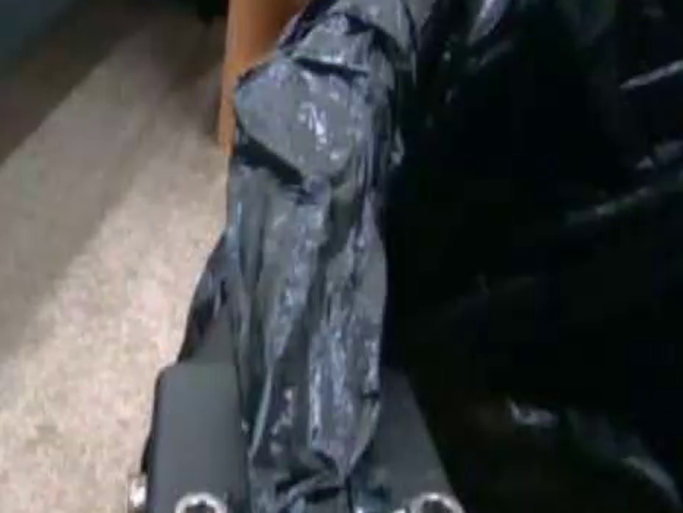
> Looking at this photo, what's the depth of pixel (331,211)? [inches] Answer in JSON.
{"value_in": 4.5}
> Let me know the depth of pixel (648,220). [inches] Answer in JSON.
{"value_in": 8.1}
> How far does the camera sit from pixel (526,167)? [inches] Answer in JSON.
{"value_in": 7.6}
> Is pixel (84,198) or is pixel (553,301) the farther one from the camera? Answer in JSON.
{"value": "pixel (84,198)"}
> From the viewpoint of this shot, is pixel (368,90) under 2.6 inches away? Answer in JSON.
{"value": false}
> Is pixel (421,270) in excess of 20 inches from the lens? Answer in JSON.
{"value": false}
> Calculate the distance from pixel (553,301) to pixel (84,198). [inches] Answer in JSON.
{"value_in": 27.4}
